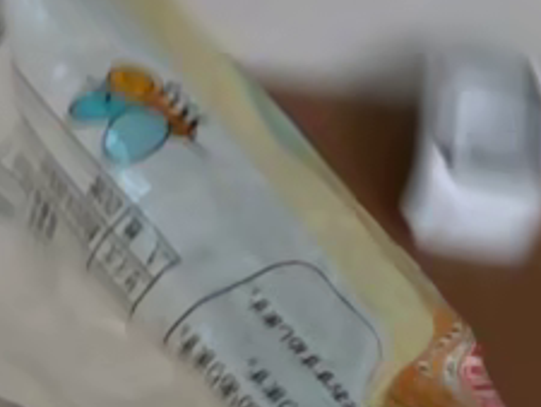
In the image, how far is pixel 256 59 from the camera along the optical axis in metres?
0.632

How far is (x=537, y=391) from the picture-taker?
542 millimetres

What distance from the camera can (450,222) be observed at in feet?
1.835

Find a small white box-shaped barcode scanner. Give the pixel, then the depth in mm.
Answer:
(482, 155), 555 mm

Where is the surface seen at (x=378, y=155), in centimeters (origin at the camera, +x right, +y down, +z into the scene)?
(8.9, -3.9, 62.9)

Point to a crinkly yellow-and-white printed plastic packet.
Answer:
(70, 229)

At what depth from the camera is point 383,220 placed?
0.596 m

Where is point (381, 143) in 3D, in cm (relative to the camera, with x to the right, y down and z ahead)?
(9.2, -4.9, 63.5)

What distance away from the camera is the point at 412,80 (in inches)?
25.20

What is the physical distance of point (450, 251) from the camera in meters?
0.590

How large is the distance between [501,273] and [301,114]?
0.204 meters

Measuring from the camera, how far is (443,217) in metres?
0.555

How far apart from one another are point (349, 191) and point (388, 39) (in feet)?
0.400

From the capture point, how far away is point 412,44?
603 millimetres
